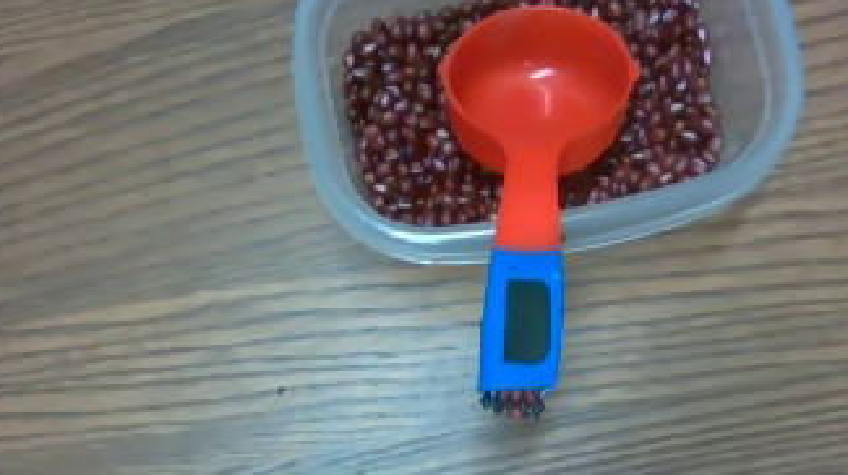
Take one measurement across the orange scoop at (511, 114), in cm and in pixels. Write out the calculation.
True size ≈ 6.1 cm
Endpoints: (442, 79), (596, 158)
Apparent size = √((596 − 442)² + (158 − 79)²) = 173 px
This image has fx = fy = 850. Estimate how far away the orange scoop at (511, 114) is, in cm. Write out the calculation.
Depth = focal length × true size ÷ apparent size = 850 × 6.1 ÷ 173 = 30.0 cm
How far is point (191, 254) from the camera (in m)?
0.349
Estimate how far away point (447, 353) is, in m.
0.337
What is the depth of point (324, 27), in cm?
28.7
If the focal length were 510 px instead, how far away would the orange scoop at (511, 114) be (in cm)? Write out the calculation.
Depth = focal length × true size ÷ apparent size = 510 × 6.1 ÷ 173 = 18.0 cm
